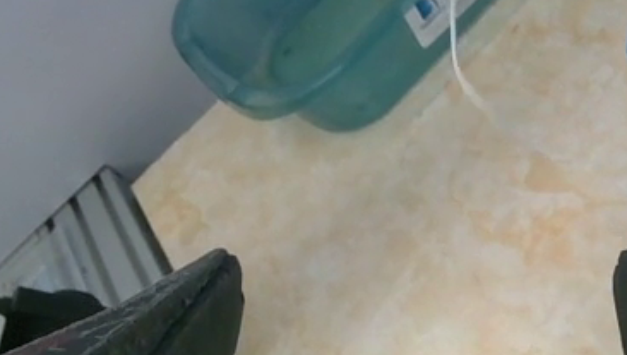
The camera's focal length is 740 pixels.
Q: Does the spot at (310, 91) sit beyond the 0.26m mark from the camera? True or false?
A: True
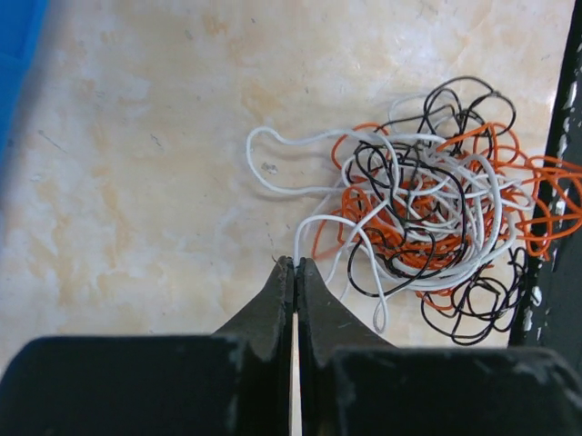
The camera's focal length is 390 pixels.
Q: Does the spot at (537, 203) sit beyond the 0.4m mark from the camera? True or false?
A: False
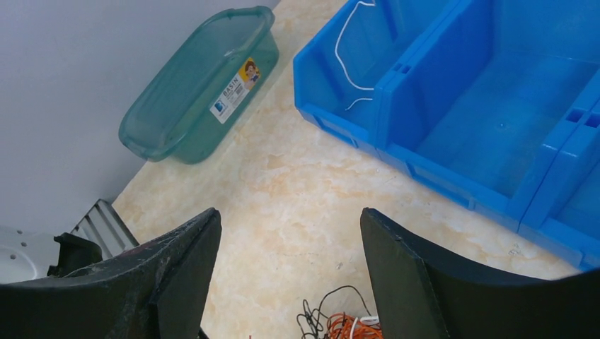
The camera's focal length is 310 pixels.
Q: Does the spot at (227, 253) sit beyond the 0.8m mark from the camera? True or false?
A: False
